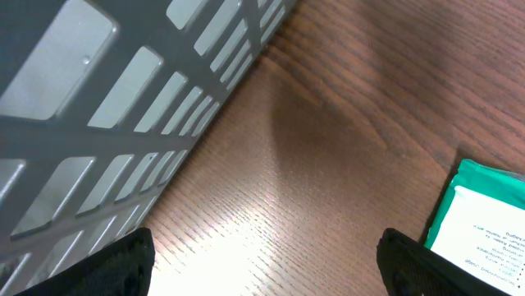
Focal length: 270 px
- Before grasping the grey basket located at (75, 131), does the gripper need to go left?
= yes
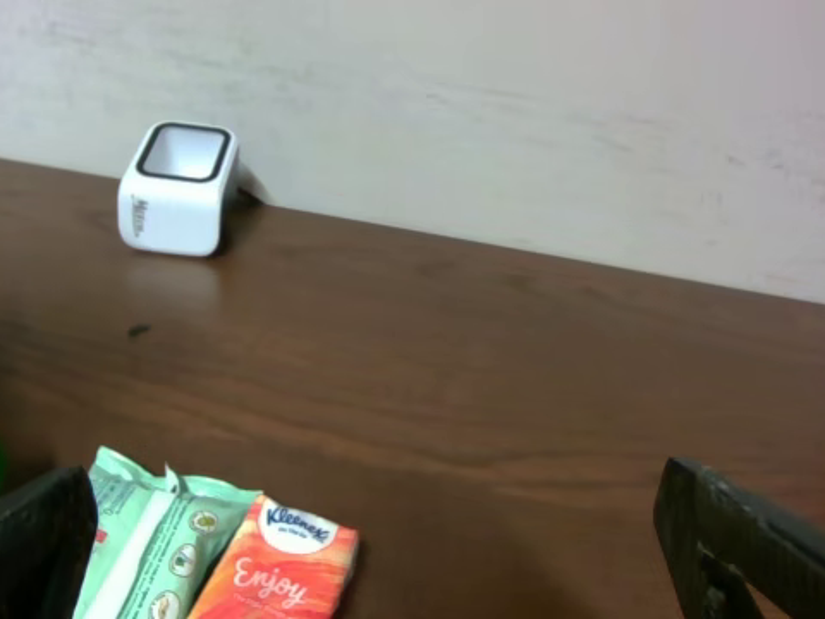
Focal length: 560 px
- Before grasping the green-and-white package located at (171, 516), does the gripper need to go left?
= yes
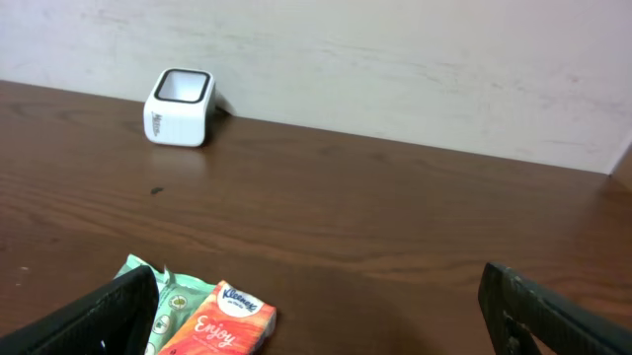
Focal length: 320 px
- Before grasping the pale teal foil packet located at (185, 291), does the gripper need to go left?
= yes
